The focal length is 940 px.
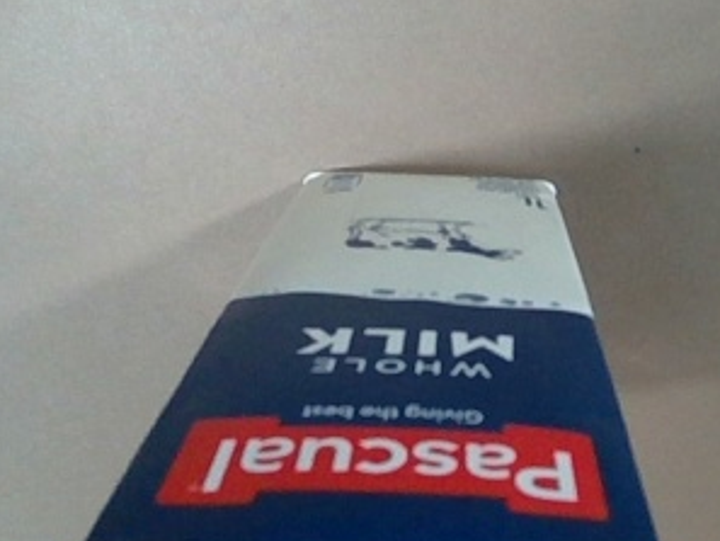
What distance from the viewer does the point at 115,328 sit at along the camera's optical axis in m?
0.305

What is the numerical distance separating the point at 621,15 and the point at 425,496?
18.5 centimetres

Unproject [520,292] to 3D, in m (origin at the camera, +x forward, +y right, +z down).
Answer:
(0.186, 0.032, 0.004)

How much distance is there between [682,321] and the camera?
0.286 metres

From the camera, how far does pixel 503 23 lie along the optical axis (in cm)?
26.3

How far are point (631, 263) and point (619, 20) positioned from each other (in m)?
0.072

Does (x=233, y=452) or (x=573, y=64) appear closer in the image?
(x=233, y=452)

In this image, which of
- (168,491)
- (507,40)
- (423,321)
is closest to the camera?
(168,491)

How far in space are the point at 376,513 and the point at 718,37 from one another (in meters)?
0.199

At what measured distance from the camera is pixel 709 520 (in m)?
0.307

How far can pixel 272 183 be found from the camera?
0.284 metres

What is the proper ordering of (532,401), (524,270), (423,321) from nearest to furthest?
1. (532,401)
2. (423,321)
3. (524,270)

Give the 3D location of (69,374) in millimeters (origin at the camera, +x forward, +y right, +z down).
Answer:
(312, -93, 34)

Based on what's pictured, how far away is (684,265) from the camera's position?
28.0 cm

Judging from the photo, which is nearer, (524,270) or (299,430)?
(299,430)

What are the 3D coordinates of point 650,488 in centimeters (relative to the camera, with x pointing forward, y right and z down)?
(30.5, 9.8, 7.3)

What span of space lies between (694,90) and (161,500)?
0.673 ft

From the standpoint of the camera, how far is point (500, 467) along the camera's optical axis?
0.124 metres

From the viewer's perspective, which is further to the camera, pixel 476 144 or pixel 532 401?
pixel 476 144

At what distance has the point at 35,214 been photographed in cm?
29.5

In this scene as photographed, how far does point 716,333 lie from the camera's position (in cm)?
28.6

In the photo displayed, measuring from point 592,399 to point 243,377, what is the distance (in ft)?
0.179

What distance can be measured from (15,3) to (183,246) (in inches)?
3.21
